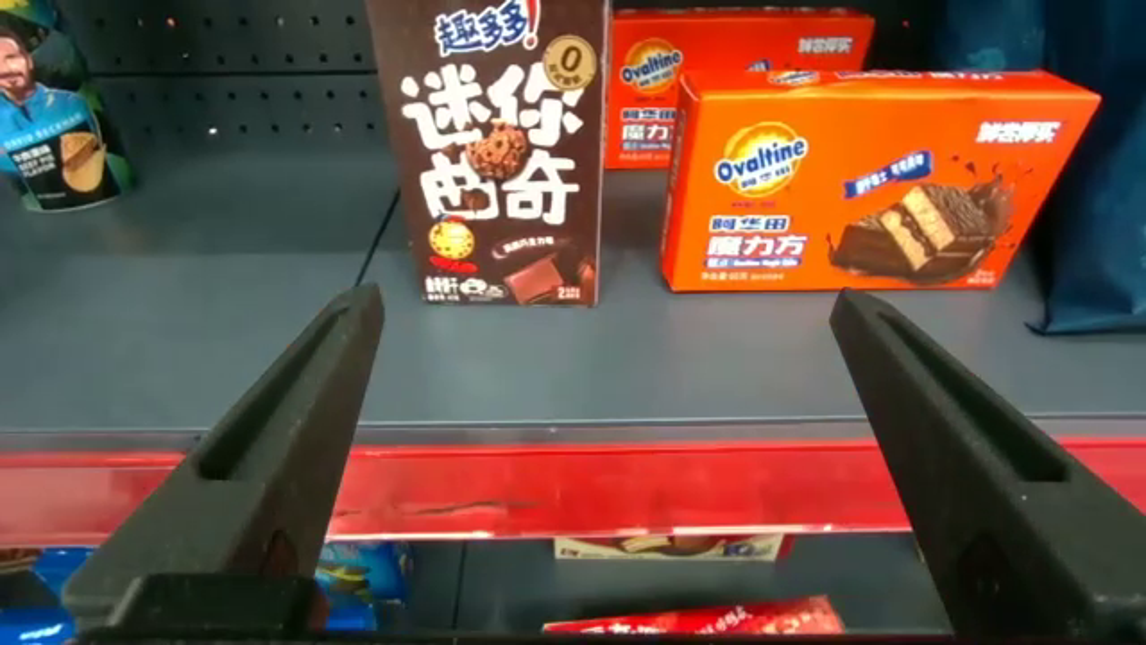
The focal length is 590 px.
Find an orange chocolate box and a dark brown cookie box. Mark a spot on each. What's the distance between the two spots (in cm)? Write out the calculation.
Orange chocolate box: pixel (869, 169), depth ≈ 25.8 cm
Dark brown cookie box: pixel (480, 153), depth ≈ 24.3 cm
Gap in the image plane ≈ 17.0 cm
Depth gap = 25.8 − 24.3 = 1.5 cm
Straight-line distance = √(gap in the image plane² + depth gap²) = √(17.0² + 1.5²) = 17.1 cm
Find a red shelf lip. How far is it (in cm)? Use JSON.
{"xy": [593, 488], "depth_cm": 23.1}
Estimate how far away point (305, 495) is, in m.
0.085
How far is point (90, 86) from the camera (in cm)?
35.7
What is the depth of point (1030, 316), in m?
0.284
